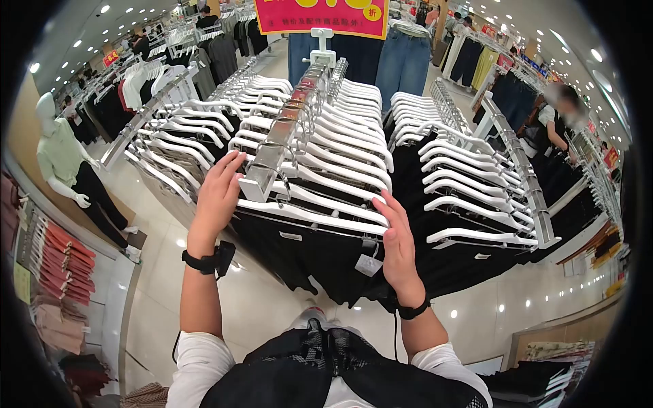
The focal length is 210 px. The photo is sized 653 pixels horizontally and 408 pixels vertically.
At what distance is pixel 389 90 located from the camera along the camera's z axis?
1.937m

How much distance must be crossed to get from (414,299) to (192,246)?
392mm

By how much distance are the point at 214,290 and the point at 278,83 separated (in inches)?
35.75

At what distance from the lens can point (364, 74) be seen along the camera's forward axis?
1.804 m

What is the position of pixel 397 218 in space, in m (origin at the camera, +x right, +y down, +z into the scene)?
(0.118, 0.033, 0.302)

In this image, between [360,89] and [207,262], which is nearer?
[207,262]

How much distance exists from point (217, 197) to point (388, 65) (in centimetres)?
209.7

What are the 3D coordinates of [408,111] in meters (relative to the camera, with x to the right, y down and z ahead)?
(0.347, -0.336, 0.717)

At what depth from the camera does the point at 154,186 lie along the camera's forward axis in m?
0.494

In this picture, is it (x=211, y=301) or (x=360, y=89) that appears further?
(x=360, y=89)

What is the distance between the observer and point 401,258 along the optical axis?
0.282 m

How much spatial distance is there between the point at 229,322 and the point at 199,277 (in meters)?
1.370

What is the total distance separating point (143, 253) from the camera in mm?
1562

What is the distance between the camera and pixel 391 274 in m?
0.291

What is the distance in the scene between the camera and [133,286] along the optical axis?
4.150ft

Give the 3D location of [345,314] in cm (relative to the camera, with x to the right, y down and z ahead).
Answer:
(20.4, 91.9, 144.2)

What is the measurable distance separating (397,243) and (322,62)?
39.4 cm

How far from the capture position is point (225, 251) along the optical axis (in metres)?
0.362

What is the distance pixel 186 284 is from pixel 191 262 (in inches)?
1.88

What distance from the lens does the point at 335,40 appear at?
155.0cm
